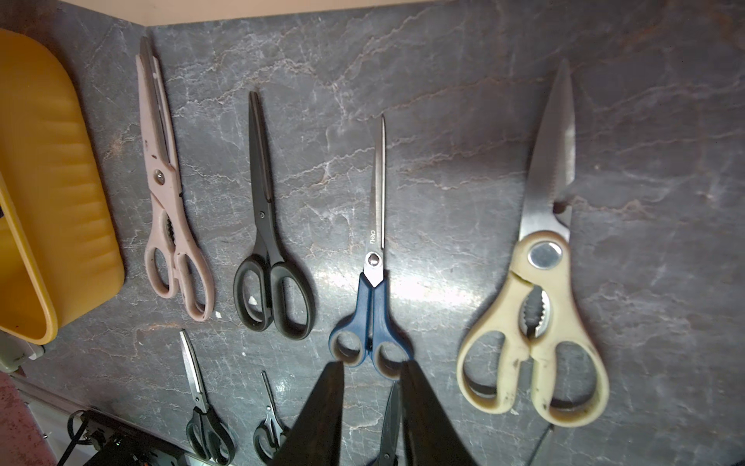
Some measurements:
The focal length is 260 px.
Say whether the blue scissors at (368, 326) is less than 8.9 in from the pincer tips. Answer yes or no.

Yes

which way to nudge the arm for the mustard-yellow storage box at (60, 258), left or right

Compared with the jaws, the mustard-yellow storage box is off to the left.

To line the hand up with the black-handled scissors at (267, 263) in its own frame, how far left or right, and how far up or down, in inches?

Aligning the claw with the black-handled scissors at (267, 263) in the end effector's frame takes 3.1 in left and 1.0 in down.

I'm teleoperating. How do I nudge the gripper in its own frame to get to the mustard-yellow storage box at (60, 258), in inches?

The TCP reaches the mustard-yellow storage box at (60, 258) after a tool-frame translation of 9.8 in left, 1.0 in down and 4.5 in forward.

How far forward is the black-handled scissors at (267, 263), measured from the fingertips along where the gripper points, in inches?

The approach depth from the fingertips to the black-handled scissors at (267, 263) is about 4.3 in.

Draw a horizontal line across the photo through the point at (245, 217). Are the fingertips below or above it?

The fingertips appear below the point at (245, 217) in the photo.

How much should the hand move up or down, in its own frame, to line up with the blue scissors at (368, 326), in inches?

The up/down move of the end effector in its own frame that lines it up with the blue scissors at (368, 326) is 2.3 in down.

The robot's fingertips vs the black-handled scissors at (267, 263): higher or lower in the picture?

In the picture, the robot's fingertips appear lower than the black-handled scissors at (267, 263).

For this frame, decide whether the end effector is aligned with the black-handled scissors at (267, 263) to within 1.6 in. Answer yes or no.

No

